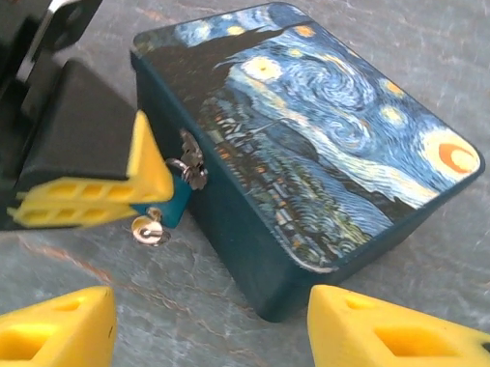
Q: distance camera the key at <151, 226>
A: 9 cm
B: 17 cm
C: 5 cm
D: 30 cm
A: B
Q: How far am I from the painted box at <313, 127>, measured at the fingertips?
A: 13 cm
B: 9 cm
A: A
Q: Say whether the arm needs to shift left or right to align with the key at <151, 226>.
A: right
B: left
A: B
